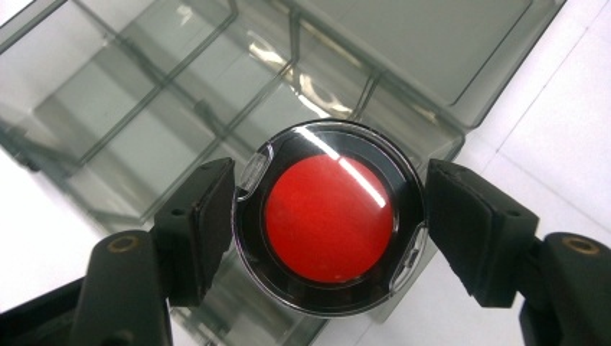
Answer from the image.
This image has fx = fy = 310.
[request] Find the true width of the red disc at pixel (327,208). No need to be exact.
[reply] I'd put it at 37 mm.
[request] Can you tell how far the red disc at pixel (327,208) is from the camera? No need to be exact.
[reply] Roughly 91 mm.
